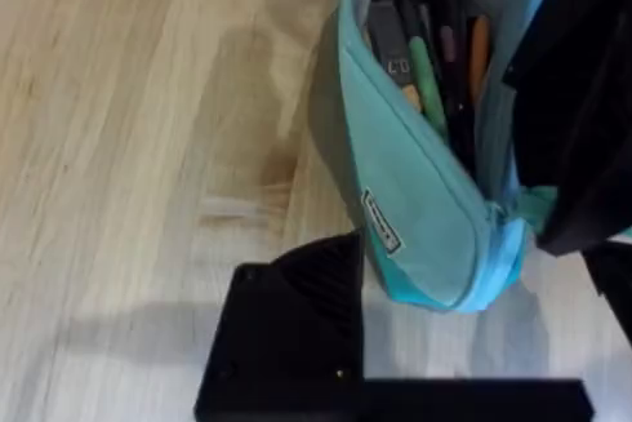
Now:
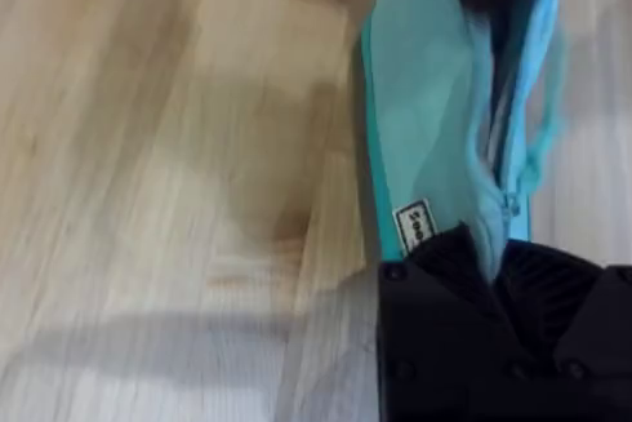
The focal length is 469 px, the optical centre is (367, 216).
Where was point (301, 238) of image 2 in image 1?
[287, 183]
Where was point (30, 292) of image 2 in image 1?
[30, 226]
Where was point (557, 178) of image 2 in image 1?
hidden
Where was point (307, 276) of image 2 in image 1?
[294, 219]
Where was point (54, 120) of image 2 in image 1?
[49, 63]
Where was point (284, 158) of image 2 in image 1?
[273, 102]
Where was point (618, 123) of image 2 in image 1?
hidden
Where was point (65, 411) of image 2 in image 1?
[66, 334]
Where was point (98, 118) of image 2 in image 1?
[91, 61]
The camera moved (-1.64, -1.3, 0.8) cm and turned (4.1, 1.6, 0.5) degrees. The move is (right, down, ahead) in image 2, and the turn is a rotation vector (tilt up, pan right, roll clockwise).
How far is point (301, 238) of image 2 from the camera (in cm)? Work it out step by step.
Same point in image 1: (287, 183)
Lens distortion: small
Corrected for the turn = (287, 183) rotated by (-4.1, -1.6, -0.5) degrees = (274, 217)
Disparity in x = 274 - 301 = -27 px
Pixels from centre = 274 - 367 = -93 px
Depth = (focal length * move right - pixels from centre * move ahead) / disparity = (469 * (-1.64) - (-93) * 0.8) / (-27) = (-769.16 - (-74.4)) / (-27) = -694.76 / (-27) = 25.7 cm
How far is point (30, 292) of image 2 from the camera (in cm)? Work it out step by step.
Same point in image 1: (30, 226)
Lens distortion: small
Corrected for the turn = (30, 226) rotated by (-4.1, -1.6, -0.5) degrees = (8, 263)
Disparity in y = 263 - 292 = -29 px
Pixels from centre = 263 - 216 = 47 px
Depth = (focal length * move down - pixels from centre * move ahead) / disparity = (469 * (-1.3) - 47 * 0.8) / (-29) = (-609.7 - 37.6) / (-29) = -647.3 / (-29) = 22.3 cm
